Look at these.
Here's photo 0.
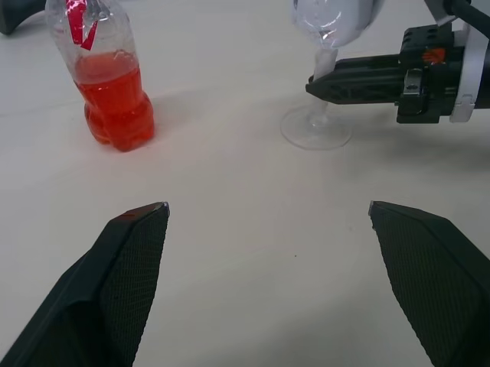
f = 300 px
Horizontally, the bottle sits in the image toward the left.
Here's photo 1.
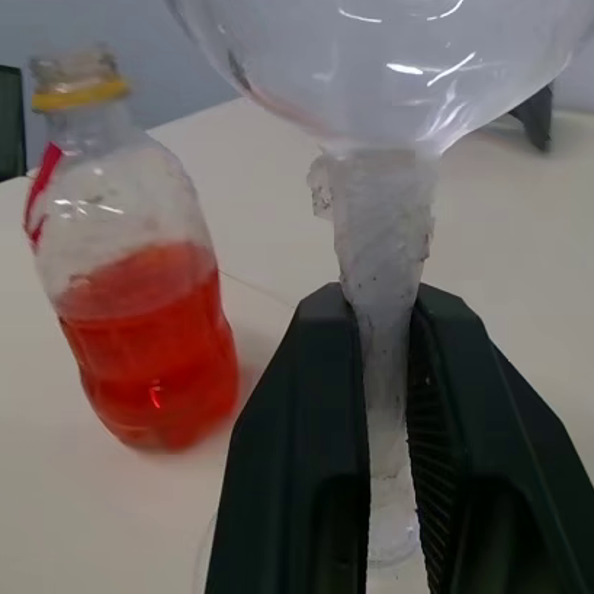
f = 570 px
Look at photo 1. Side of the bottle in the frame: left.
